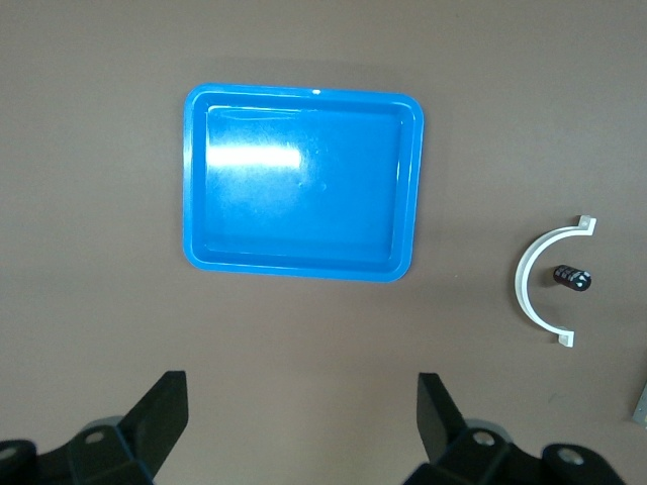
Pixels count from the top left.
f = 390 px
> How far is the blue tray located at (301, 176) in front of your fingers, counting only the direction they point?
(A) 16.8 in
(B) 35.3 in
A
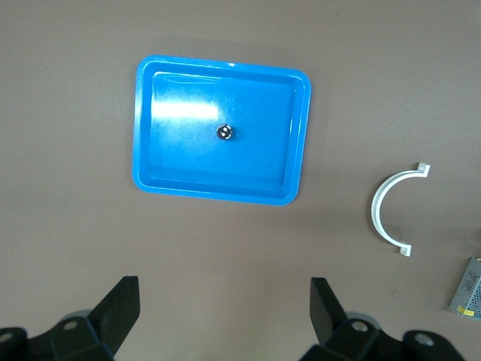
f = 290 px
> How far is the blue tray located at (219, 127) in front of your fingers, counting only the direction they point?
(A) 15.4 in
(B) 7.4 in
A
